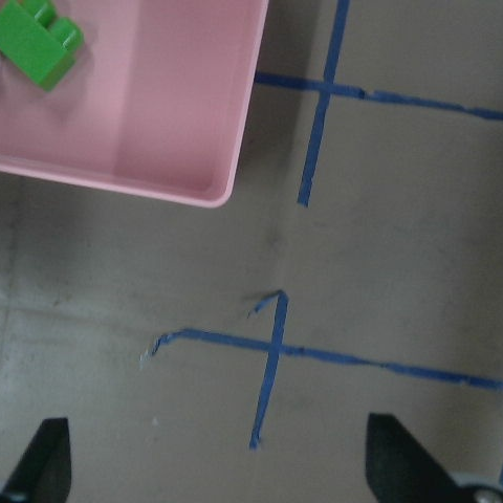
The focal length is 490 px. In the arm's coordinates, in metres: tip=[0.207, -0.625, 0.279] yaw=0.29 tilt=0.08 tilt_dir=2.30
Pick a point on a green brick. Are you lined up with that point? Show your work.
Green brick: at (41, 41)
Going straight down, the gripper lands at: (204, 302)
Offset right in the image ≈ -0.126 m
Offset up in the image ≈ 0.222 m
Image right, in the arm's axes = (cos(yaw), sin(yaw)) = (cos(0.29), sin(0.29)) = (0.958, 0.286)
Image up, in the arm's axes = (-sin(yaw), cos(yaw)) = (-0.286, 0.958)
Move = offset right × image right + offset up × image up = -0.126 × (0.958, 0.286) + 0.222 × (-0.286, 0.958) = (-0.184, 0.177) m
Target = tip + move = (0.207, -0.625) + (-0.184, 0.177) = (0.023, -0.448) m
Length of the move = √((-0.184)² + 0.177²) = 0.255 m
Lined up (within 0.02 m)? 0.255 ≥ 0.02, so no
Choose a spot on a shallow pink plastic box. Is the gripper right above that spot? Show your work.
Shallow pink plastic box: at (146, 115)
Going straight down, the gripper lands at: (204, 302)
Offset right in the image ≈ -0.047 m
Offset up in the image ≈ 0.170 m
Image right, in the arm's axes = (cos(yaw), sin(yaw)) = (cos(0.29), sin(0.29)) = (0.958, 0.286)
Image up, in the arm's axes = (-sin(yaw), cos(yaw)) = (-0.286, 0.958)
Move = offset right × image right + offset up × image up = -0.047 × (0.958, 0.286) + 0.170 × (-0.286, 0.958) = (-0.094, 0.149) m
Target = tip + move = (0.207, -0.625) + (-0.094, 0.149) = (0.113, -0.476) m
Length of the move = √((-0.094)² + 0.149²) = 0.176 m
Lined up (within 0.02 m)? 0.176 ≥ 0.02, so no
